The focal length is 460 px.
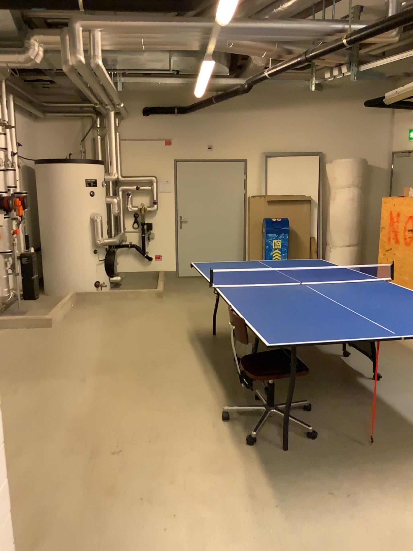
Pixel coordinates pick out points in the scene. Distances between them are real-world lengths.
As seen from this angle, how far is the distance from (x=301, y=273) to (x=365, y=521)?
2.03 m

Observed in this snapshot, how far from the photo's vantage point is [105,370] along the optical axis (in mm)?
3906

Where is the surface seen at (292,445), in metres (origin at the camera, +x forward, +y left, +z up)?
(2.79, -0.53, -1.07)

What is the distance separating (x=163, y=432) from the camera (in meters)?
2.94

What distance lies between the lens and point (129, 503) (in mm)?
2277

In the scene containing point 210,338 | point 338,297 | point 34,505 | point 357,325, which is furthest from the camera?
point 210,338

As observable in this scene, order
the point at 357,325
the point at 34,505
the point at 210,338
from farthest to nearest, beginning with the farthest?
the point at 210,338 > the point at 357,325 > the point at 34,505

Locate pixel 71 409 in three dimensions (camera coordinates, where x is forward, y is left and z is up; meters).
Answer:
(3.22, 0.95, -0.98)

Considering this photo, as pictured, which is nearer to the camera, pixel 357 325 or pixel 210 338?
pixel 357 325

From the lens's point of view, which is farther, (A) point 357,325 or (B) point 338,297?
(B) point 338,297

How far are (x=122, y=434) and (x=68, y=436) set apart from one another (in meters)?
0.33

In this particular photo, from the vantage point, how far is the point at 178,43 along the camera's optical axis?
4.61 metres

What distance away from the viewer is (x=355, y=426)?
2996 mm

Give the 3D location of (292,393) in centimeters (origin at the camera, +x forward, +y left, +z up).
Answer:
(349, -66, -94)

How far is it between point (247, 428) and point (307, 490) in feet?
2.24

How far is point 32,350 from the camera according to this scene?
435cm

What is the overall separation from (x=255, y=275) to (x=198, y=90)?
236 centimetres

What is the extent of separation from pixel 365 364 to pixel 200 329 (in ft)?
5.81

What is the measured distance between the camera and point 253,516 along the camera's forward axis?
7.18ft

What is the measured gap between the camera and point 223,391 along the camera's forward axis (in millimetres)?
3520

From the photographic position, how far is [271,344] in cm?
247

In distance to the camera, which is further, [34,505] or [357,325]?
[357,325]

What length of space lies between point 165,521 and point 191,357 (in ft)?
6.76
